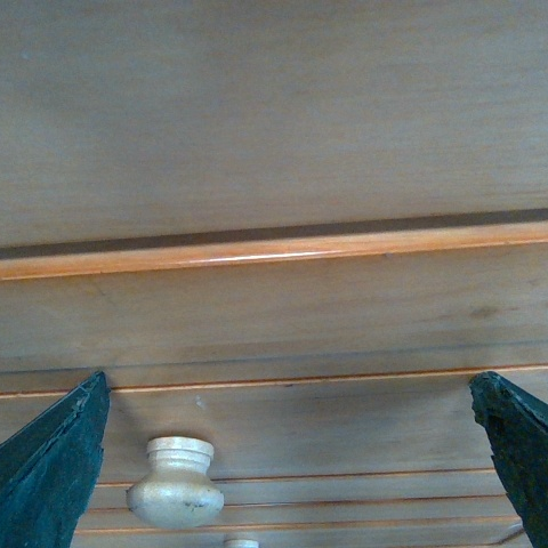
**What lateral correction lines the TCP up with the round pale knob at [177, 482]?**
Maybe 2.5 cm left.

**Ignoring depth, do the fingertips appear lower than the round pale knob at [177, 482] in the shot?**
No.

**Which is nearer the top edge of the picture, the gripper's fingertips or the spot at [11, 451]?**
The gripper's fingertips are closer to the top edge than the spot at [11, 451].

